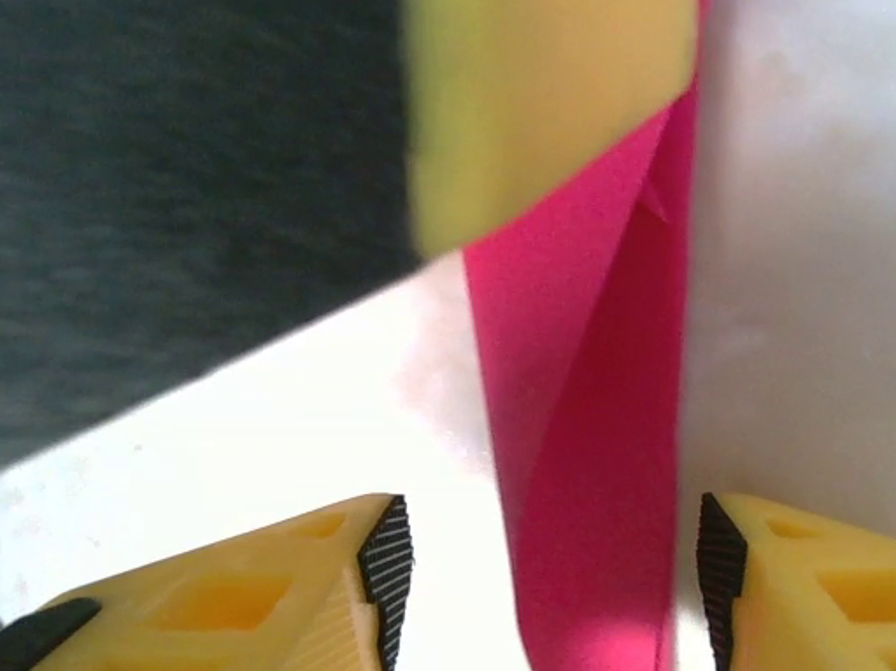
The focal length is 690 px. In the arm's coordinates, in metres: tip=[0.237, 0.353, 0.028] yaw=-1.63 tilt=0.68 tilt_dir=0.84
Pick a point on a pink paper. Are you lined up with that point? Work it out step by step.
Pink paper: at (605, 419)
Going straight down, the gripper lands at: (589, 503)
Gap right in the image ≈ 0.002 m
Gap up in the image ≈ 0.013 m
Image right, in the arm's axes = (cos(yaw), sin(yaw)) = (cos(-1.63), sin(-1.63)) = (-0.059, -0.998)
Image up, in the arm's axes = (-sin(yaw), cos(yaw)) = (0.998, -0.059)
Move = gap right × image right + gap up × image up = 0.002 × (-0.059, -0.998) + 0.013 × (0.998, -0.059) = (0.013, -0.003) m
Goal = tip + move = (0.237, 0.353) + (0.013, -0.003) = (0.250, 0.350) m
Length of the move = √(0.013² + (-0.003)²) = 0.013 m
Lined up (within 0.02 m)? 0.013 < 0.02, so yes
